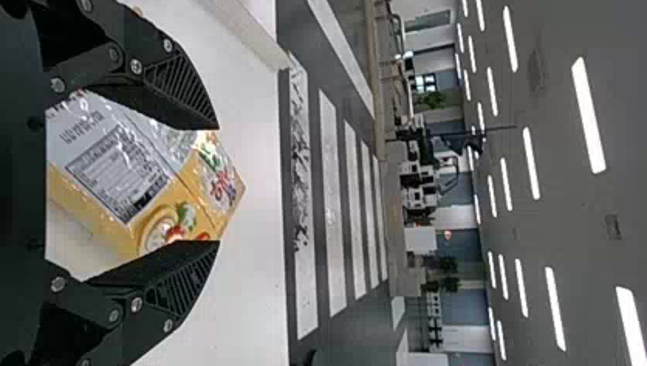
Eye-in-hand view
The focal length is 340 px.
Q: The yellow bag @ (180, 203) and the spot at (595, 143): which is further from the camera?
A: I'd go with the spot at (595, 143).
